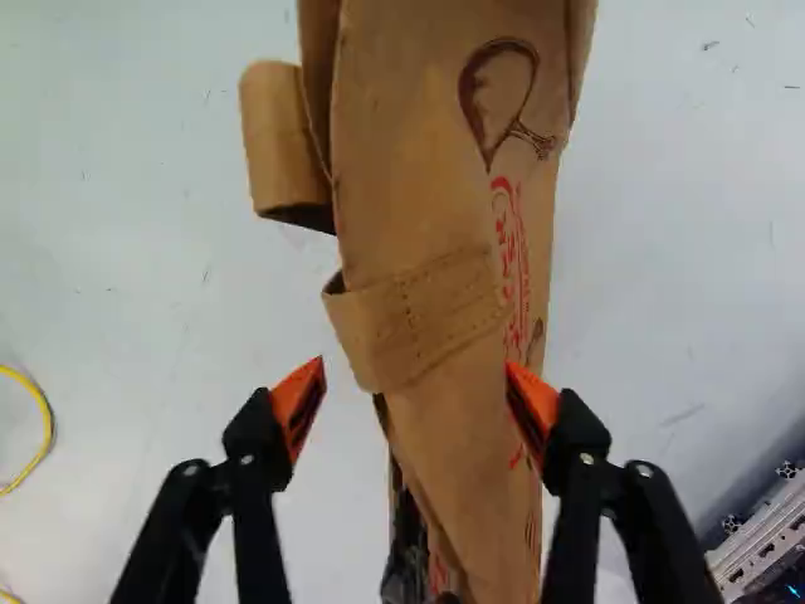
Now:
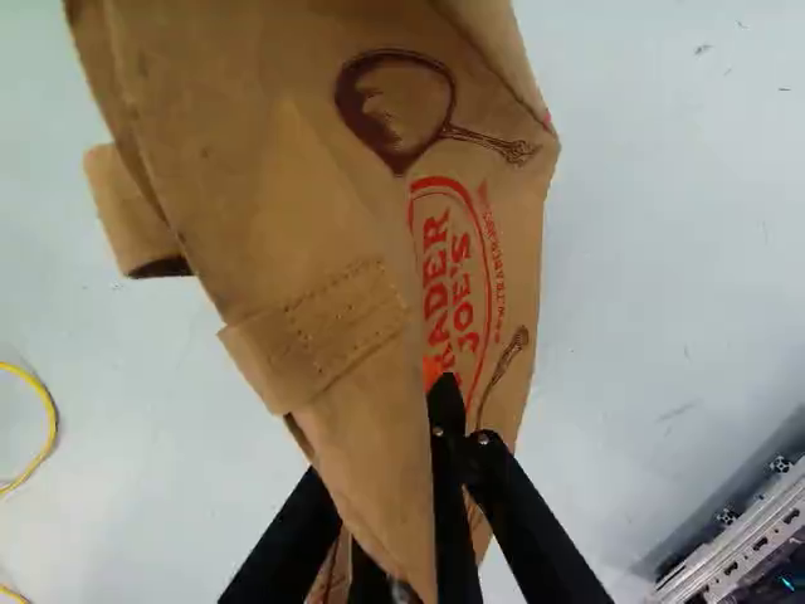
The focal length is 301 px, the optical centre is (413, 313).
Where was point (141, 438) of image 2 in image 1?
[136, 443]
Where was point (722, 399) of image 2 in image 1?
[728, 404]
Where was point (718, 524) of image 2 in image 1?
[724, 529]
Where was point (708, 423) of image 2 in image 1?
[713, 428]
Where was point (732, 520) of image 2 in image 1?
[738, 526]
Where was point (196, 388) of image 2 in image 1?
[192, 392]
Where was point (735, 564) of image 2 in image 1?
[740, 571]
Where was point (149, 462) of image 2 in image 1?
[144, 467]
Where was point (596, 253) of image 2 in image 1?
[600, 255]
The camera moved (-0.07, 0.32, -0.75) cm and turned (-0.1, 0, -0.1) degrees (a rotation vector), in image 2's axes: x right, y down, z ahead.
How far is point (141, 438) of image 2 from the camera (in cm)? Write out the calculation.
Match in image 1: (136, 443)
Lens distortion: small
Corrected for the turn = (136, 443) rotated by (0.1, 0, 0.1) degrees = (136, 442)
Disparity in x = 136 − 141 = -5 px, too small to triangulate
Depth ≈ 47.3 cm
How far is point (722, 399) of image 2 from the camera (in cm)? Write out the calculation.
Match in image 1: (728, 404)
Lens distortion: too large to triangulate
Depth ≈ 36.2 cm
